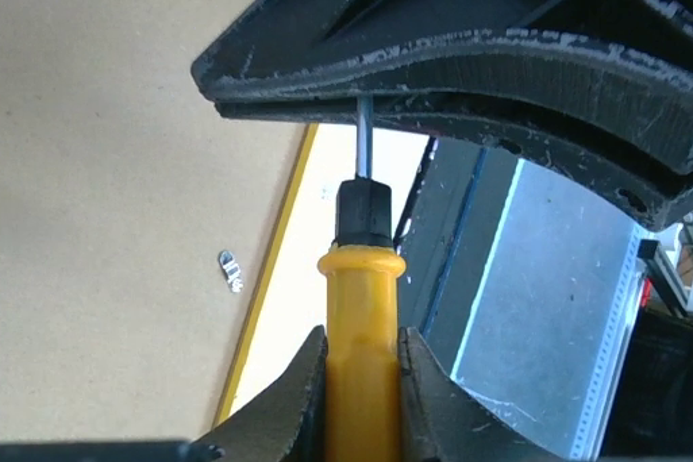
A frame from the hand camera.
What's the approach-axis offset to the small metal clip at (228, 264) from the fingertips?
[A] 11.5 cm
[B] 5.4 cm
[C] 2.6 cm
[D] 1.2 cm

[A] 11.5 cm

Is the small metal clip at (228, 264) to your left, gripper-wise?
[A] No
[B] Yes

[B] Yes

